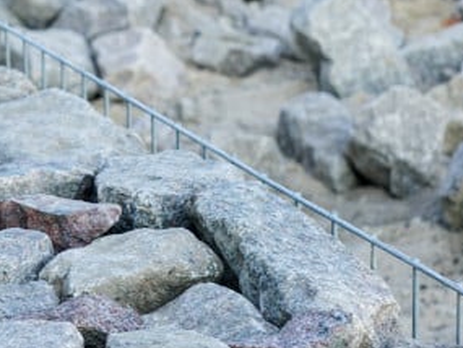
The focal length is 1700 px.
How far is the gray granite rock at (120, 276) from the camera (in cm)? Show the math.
Opposite edges: (59, 297), (209, 247)
Actual span ≈ 32.3 cm
Apparent span = sqrt((209 - 59)^2 + (297 - 247)^2) = 158 px
Depth = focal length * actual span / apparent span = 1700 * 32.3 / 158 = 347.5 cm
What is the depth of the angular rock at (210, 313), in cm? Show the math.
Opposite edges: (162, 306), (276, 330)
Actual span ≈ 22.6 cm
Apparent span = sqrt((276 - 162)^2 + (330 - 306)^2) = 116 px
Depth = focal length * actual span / apparent span = 1700 * 22.6 / 116 = 331.2 cm
